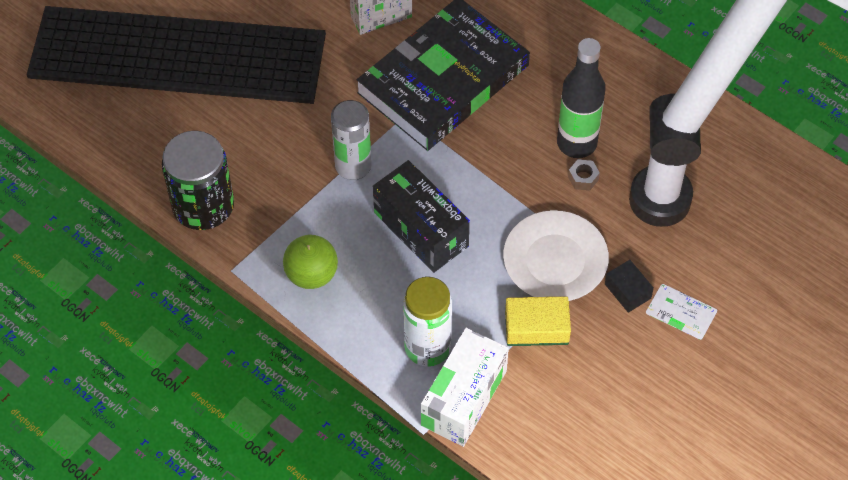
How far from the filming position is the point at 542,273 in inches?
97.80

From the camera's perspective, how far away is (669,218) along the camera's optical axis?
98.64 inches

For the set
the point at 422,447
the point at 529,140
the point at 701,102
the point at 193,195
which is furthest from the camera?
the point at 422,447

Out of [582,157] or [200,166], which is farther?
[582,157]

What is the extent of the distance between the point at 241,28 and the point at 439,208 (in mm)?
469

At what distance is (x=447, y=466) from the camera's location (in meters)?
3.16

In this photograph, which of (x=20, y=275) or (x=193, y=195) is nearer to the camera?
(x=193, y=195)

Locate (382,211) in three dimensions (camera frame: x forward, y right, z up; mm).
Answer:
(2507, -59, 40)

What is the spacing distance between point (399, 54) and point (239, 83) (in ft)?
0.79

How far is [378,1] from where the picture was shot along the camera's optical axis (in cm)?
265.0

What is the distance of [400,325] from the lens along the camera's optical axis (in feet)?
8.03

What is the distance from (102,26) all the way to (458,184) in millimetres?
604

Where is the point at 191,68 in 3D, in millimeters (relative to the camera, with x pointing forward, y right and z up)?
(2650, -348, 257)

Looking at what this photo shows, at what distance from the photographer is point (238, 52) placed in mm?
2665

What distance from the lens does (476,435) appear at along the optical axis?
236.6 centimetres

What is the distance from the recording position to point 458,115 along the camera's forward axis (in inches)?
102.08

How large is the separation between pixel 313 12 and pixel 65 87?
0.39 metres
